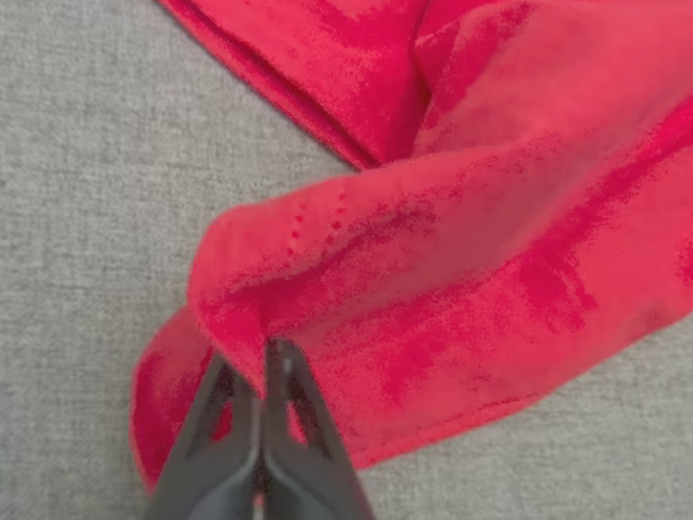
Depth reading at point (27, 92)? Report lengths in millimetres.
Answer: ~132 millimeters
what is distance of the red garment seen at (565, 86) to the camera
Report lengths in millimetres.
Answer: ~130 millimeters
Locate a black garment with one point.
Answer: Not in the image
